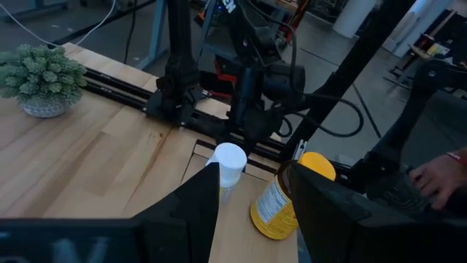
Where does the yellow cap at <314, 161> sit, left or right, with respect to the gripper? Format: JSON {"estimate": "right"}
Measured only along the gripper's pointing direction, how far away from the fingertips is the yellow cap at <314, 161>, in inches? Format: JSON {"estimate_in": 6.6}
